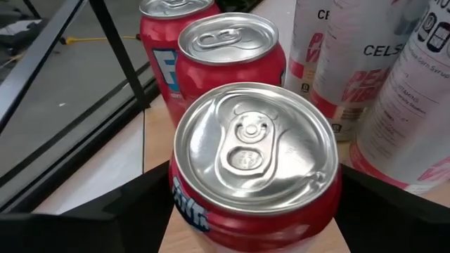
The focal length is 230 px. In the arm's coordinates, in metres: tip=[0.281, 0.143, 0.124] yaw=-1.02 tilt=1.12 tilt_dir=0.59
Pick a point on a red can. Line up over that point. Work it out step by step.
Red can: pixel (255, 175)
Where the gripper would land: (248, 168)
Offset right in the image ~ 0.001 m
Offset up in the image ~ -0.024 m
Image right, in the arm's axes = (cos(yaw), sin(yaw)) = (cos(-1.02), sin(-1.02)) = (0.523, -0.852)
Image up, in the arm's axes = (-sin(yaw), cos(yaw)) = (0.852, 0.523)
Move = offset right * image right + offset up * image up = 0.001 * (0.523, -0.852) + (-0.024) * (0.852, 0.523) = (-0.020, -0.013) m
Target = tip + move = (0.281, 0.143) + (-0.020, -0.013) = (0.261, 0.130) m
Length of the move = sqrt((-0.020)**2 + (-0.013)**2) = 0.024 m
Lined up before the move (within 0.02 m)? 0.024 >= 0.02, so no
